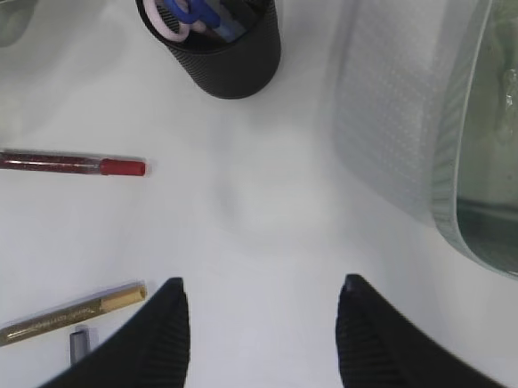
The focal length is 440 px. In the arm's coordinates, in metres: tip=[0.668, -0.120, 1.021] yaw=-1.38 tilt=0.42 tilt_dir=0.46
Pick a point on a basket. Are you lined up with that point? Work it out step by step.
Basket: at (499, 142)
Going straight down, the gripper lands at: (290, 223)
Error right in the image ≈ 0.154 m
Error up in the image ≈ 0.060 m
Image right, in the arm's axes = (cos(yaw), sin(yaw)) = (cos(-1.38), sin(-1.38)) = (0.190, -0.982)
Image up, in the arm's axes = (-sin(yaw), cos(yaw)) = (0.982, 0.190)
Move = error right × image right + error up × image up = 0.154 × (0.190, -0.982) + 0.060 × (0.982, 0.190) = (0.088, -0.140) m
Target = tip + move = (0.668, -0.120) + (0.088, -0.140) = (0.756, -0.260) m
Distance to move = √(0.088² + (-0.140)²) = 0.165 m
Lined up (within 0.02 m)? 0.165 ≥ 0.02, so no
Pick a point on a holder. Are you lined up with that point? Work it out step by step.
Holder: at (214, 53)
Going straight down, the gripper lands at: (290, 223)
Error right in the image ≈ -0.041 m
Error up in the image ≈ 0.107 m
Image right, in the arm's axes = (cos(yaw), sin(yaw)) = (cos(-1.38), sin(-1.38)) = (0.190, -0.982)
Image up, in the arm's axes = (-sin(yaw), cos(yaw)) = (0.982, 0.190)
Move = error right × image right + error up × image up = -0.041 × (0.190, -0.982) + 0.107 × (0.982, 0.190) = (0.097, 0.061) m
Target = tip + move = (0.668, -0.120) + (0.097, 0.061) = (0.765, -0.059) m
Distance to move = √(0.097² + 0.061²) = 0.115 m
Lined up (within 0.02 m)? 0.115 ≥ 0.02, so no
